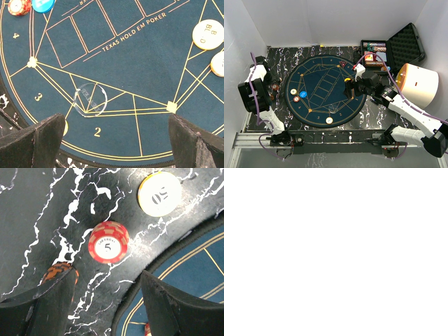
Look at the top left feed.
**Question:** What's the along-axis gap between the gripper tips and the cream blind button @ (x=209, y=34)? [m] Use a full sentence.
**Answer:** The axial distance from the jaws to the cream blind button @ (x=209, y=34) is 0.189 m.

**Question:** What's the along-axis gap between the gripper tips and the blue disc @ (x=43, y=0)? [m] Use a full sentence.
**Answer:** The axial distance from the jaws to the blue disc @ (x=43, y=0) is 0.310 m.

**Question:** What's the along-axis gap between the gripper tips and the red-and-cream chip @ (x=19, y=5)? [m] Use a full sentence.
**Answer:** The axial distance from the jaws to the red-and-cream chip @ (x=19, y=5) is 0.306 m.

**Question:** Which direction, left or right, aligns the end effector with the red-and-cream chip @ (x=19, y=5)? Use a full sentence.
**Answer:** Relative to the gripper, the red-and-cream chip @ (x=19, y=5) is on the left.

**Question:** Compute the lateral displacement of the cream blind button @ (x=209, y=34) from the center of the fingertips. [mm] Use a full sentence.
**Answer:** The lateral move that lines the hand up with the cream blind button @ (x=209, y=34) is 150 mm right.

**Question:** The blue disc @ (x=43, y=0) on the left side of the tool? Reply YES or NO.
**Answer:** YES.

